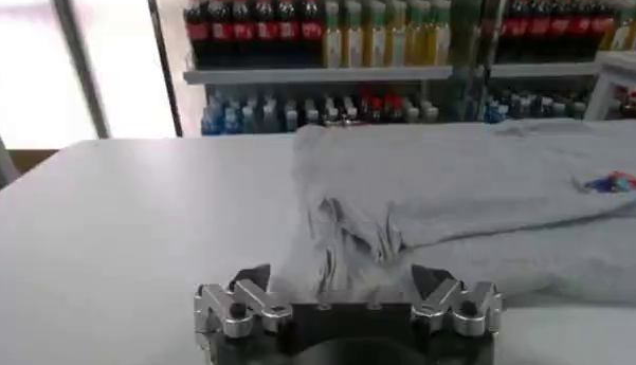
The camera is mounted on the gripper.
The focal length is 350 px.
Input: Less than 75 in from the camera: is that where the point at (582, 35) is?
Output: yes
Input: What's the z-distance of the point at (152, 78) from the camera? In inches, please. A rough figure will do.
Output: around 69 in
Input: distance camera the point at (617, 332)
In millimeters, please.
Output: around 189 mm
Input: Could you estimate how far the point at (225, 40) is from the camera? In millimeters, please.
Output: around 1108 mm
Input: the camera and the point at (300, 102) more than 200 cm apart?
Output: no
